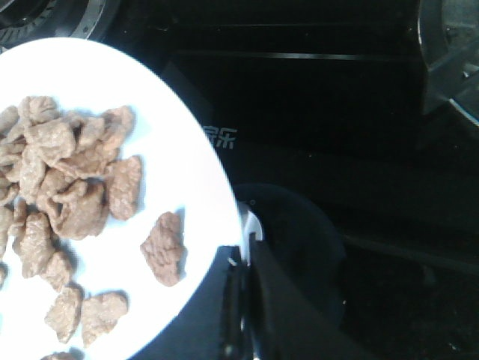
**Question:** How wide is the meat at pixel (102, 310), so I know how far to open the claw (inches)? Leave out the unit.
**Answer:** 0.6

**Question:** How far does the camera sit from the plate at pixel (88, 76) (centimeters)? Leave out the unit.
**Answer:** 13.6

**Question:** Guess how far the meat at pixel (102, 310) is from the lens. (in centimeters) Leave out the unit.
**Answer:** 14.4

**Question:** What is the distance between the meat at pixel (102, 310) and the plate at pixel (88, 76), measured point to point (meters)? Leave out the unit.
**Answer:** 0.089

